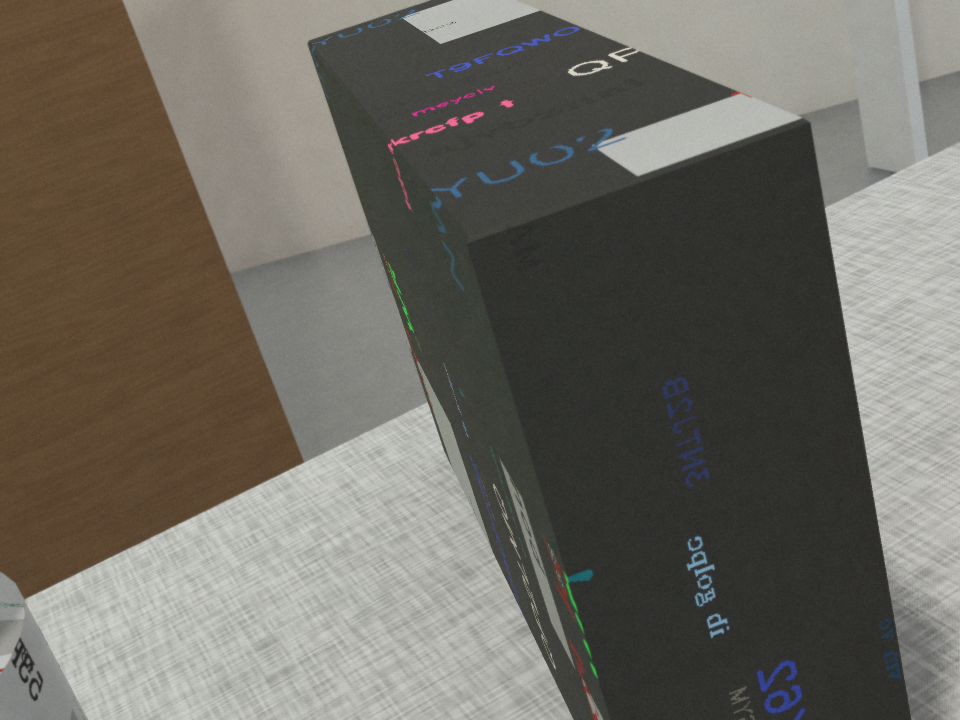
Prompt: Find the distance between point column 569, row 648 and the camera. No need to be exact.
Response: 10 inches

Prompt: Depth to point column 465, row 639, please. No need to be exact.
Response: 14 inches

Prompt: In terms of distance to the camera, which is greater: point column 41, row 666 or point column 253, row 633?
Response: point column 253, row 633

